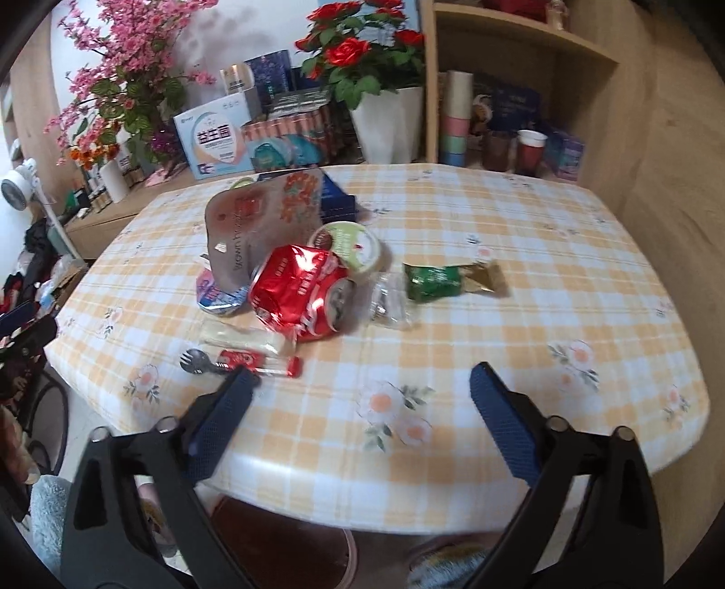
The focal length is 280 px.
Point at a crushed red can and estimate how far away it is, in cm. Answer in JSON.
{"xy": [300, 293], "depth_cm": 27.0}
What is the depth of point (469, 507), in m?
0.154
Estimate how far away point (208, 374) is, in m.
0.247
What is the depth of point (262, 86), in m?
0.603
